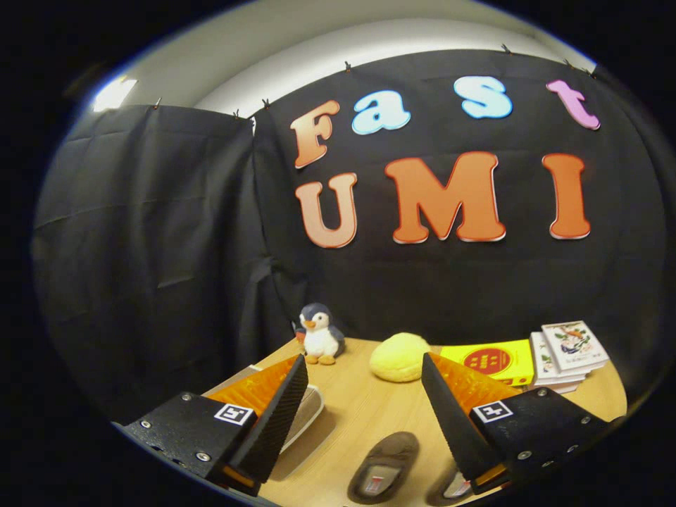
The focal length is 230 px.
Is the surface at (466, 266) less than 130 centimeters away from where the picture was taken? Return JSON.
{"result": true}
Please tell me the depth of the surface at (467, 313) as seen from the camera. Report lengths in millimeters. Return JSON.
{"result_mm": 644}
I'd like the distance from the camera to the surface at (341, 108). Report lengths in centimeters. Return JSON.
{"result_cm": 79}
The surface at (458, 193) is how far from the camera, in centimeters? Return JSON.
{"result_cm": 61}
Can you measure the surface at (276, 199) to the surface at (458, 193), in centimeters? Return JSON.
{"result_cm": 84}
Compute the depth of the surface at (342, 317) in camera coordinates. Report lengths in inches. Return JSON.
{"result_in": 39}
